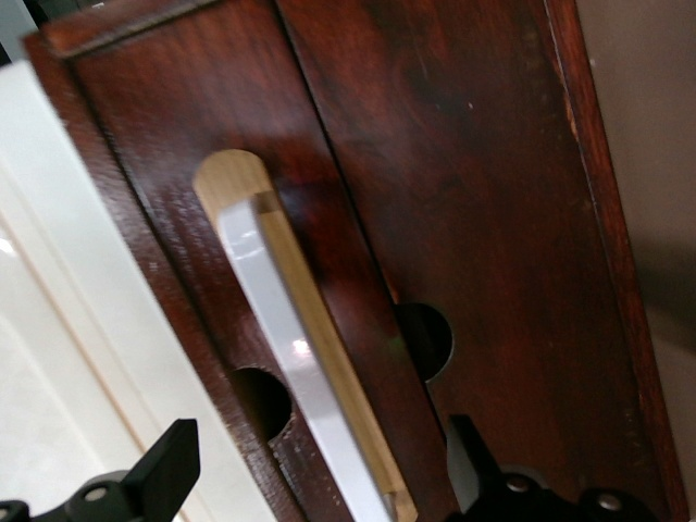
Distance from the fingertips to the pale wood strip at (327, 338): 3.4 cm.
